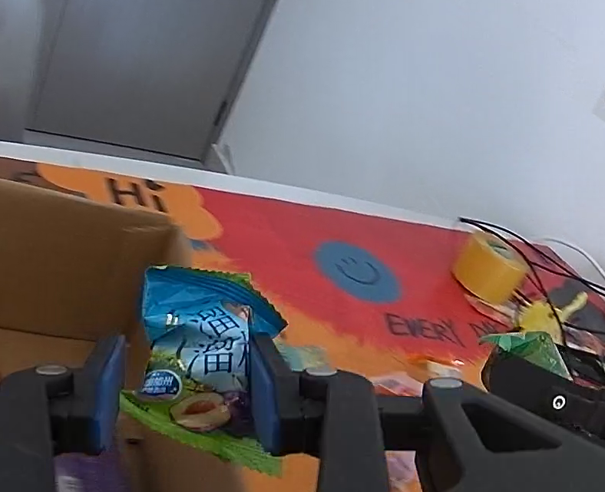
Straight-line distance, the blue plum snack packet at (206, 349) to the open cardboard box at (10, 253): 0.178 meters.
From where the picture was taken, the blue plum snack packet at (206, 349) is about 0.140 meters away.
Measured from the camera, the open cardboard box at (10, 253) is 0.265 meters away.
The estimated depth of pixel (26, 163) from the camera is 0.447 meters.
